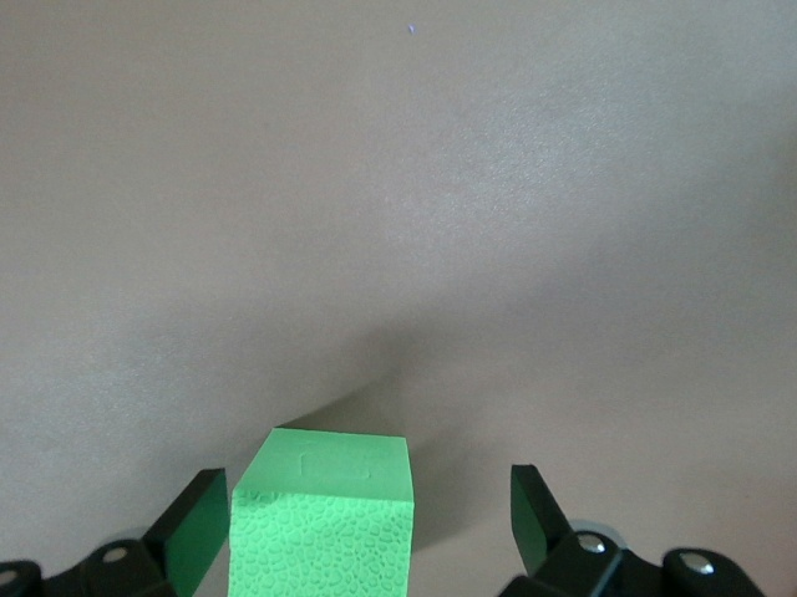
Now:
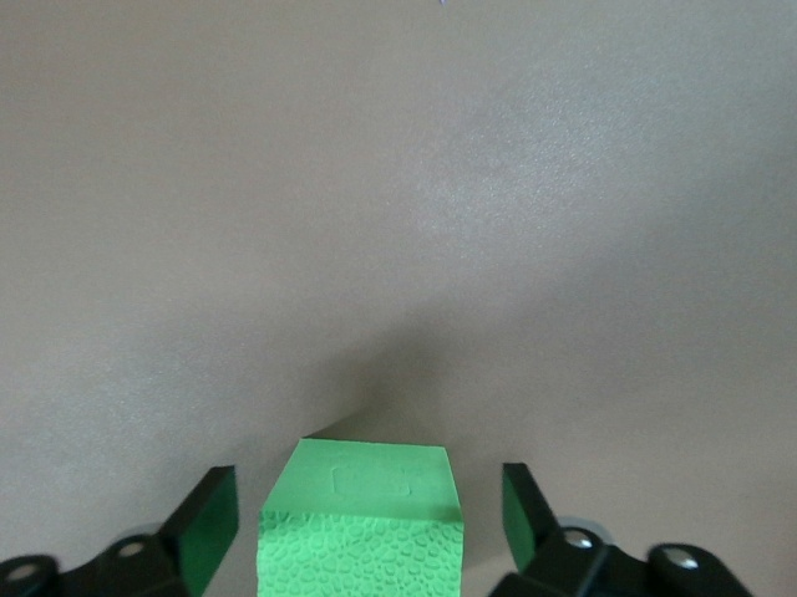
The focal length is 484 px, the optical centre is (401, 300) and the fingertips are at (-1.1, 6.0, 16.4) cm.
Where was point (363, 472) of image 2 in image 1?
[328, 458]
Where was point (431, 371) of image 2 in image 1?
[395, 368]
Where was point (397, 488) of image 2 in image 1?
[358, 472]
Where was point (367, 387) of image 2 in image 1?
[337, 382]
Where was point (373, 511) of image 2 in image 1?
[335, 491]
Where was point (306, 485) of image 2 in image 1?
[277, 469]
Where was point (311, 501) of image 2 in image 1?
[280, 483]
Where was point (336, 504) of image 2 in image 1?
[302, 485]
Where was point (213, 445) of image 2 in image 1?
[191, 433]
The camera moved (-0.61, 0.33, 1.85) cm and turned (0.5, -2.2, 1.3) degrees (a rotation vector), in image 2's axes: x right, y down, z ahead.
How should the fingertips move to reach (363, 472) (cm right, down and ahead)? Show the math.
Match in image 1: (328, 458)
Lens distortion: small, but the point shifts too little to triangulate reliably
Depth by eye ~ 16.9 cm
Right of the camera = (x - centre x) * depth / focal length = (363 - 401) * 16.9 / 484 = -1.3 cm
Down from the camera = (y - centre y) * depth / focal length = (472 - 300) * 16.9 / 484 = 6.0 cm
Offset = (right, down, depth) - fingertips = (-1.3, 6.0, 16.9) - (-1.1, 6.0, 16.4) = (-0.2, 0.0, 0.5) cm
Is that point where the fingertips would close? maybe
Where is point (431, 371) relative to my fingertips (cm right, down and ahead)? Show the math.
Match in image 1: (395, 368)
Lens distortion: small
Without the rotation = (395, 368) rotated by (-0.5, 2.2, -1.3) degrees = (415, 372)
Disparity in x = 415 - 431 = -16 px
Pixels from centre = 415 - 401 = 14 px
Depth = (focal length * move right - pixels from centre * move ahead) / disparity = (484 * (-0.61) - 14 * 1.85) / (-16) = (-295.24 - 25.9) / (-16) = -321.14 / (-16) = 20.1 cm
Right of the camera = (x - centre x) * depth / focal length = (431 - 401) * 20.1 / 484 = 1.2 cm
Down from the camera = (y - centre y) * depth / focal length = (371 - 300) * 20.1 / 484 = 2.9 cm
Offset = (right, down, depth) - fingertips = (1.2, 2.9, 20.1) - (-1.1, 6.0, 16.4) = (2.3, -3.1, 3.7) cm
Is that point where the fingertips would close? no
